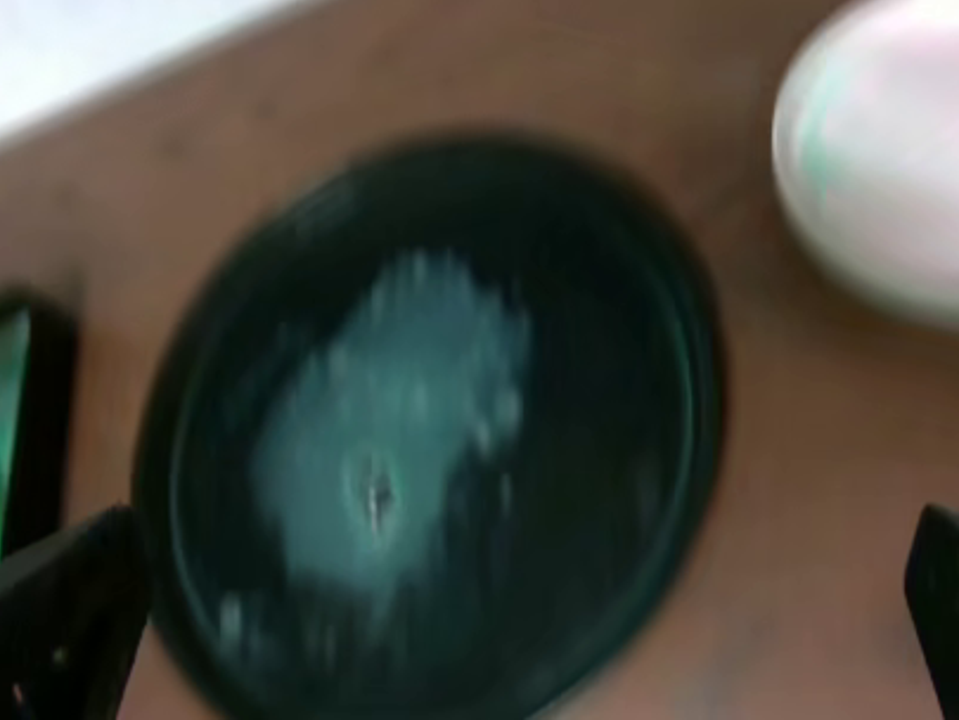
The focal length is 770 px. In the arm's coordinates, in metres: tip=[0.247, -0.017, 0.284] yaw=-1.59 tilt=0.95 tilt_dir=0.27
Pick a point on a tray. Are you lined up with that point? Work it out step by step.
Tray: pixel (654, 318)
Going straight down, the gripper lands at: (759, 646)
Gap right in the picture ≈ -0.033 m
Gap up in the picture ≈ 0.158 m
Picture right, in the arm's axes = (cos(yaw), sin(yaw)) = (cos(-1.59), sin(-1.59)) = (-0.019, -1.000)
Picture up, in the arm's axes = (-sin(yaw), cos(yaw)) = (1.000, -0.019)
Move = gap right · picture right + gap up · picture up = -0.033 · (-0.019, -1.000) + 0.158 · (1.000, -0.019) = (0.159, 0.030) m
New position = tip + move = (0.247, -0.017) + (0.159, 0.030) = (0.406, 0.013) m
Distance to move = √(0.159² + 0.030²) = 0.162 m
Lined up (within 0.02 m)? 0.162 ≥ 0.02, so no
